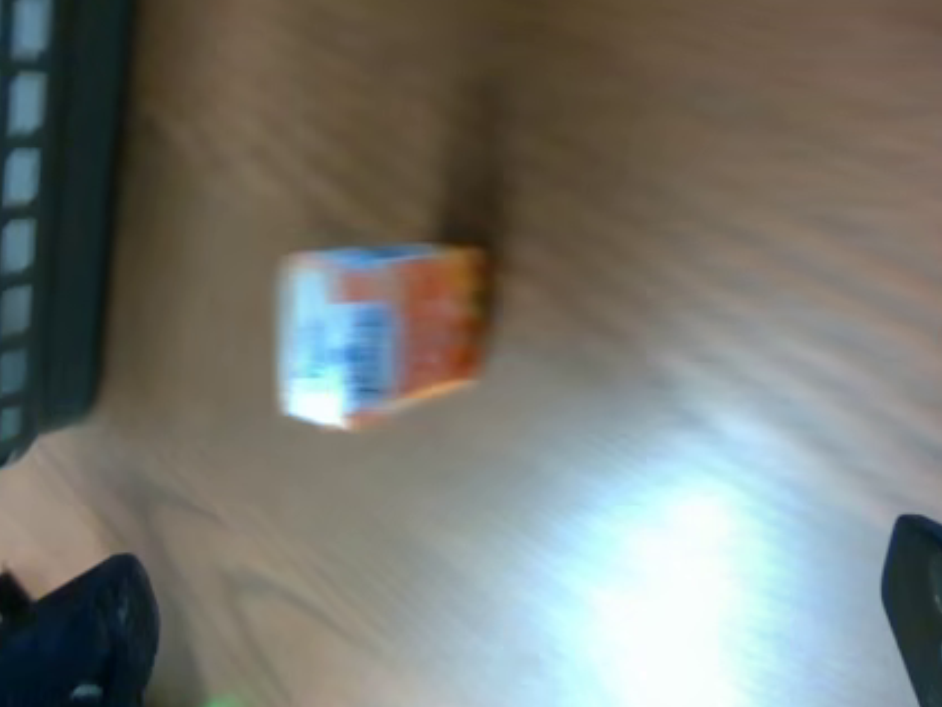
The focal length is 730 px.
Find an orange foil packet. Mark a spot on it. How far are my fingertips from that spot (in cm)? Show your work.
Where the fingertips would meet: pixel (495, 599), depth ≈ 9.5 cm
Orange foil packet: pixel (381, 305), depth ≈ 23.1 cm
Forward = object depth - fingertip depth = 23.1 - 9.5 = 13.6 cm
Right of the fingertips ≈ -3.6 cm
Down from the fingertips ≈ -4.3 cm
Distance = √(forward² + right² + down²) = √(13.6² + (-3.6)² + (-4.3)²) = 14.7 cm
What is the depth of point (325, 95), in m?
0.31
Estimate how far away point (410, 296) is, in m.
0.24
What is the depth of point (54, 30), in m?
0.34
